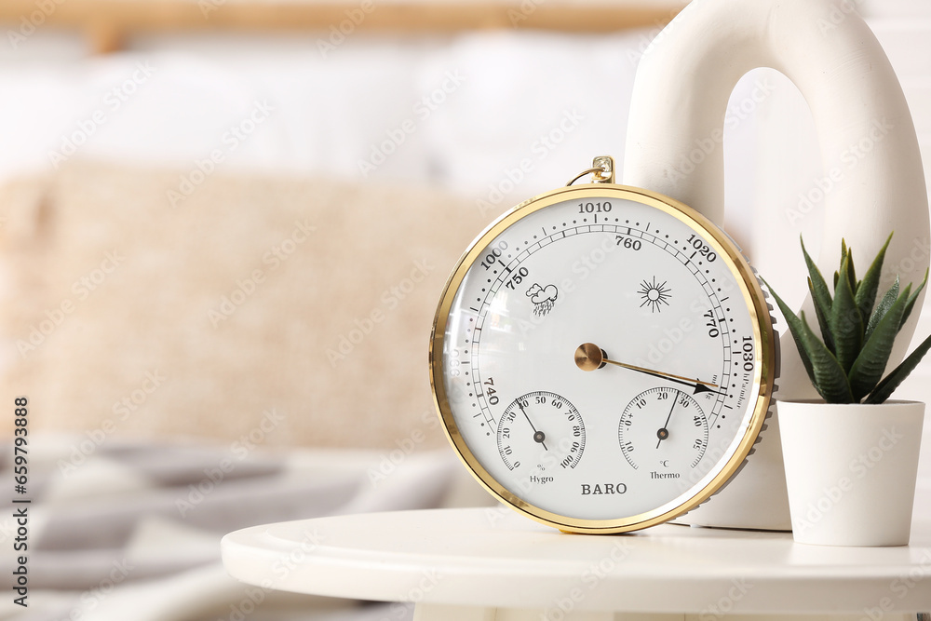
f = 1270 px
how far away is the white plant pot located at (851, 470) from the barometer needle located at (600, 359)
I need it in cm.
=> 10.2
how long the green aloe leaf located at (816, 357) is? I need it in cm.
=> 5.4
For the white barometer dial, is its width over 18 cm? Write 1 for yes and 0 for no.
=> 0
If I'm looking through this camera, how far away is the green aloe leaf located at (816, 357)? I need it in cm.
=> 46.6
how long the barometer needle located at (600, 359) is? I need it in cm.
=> 5.8
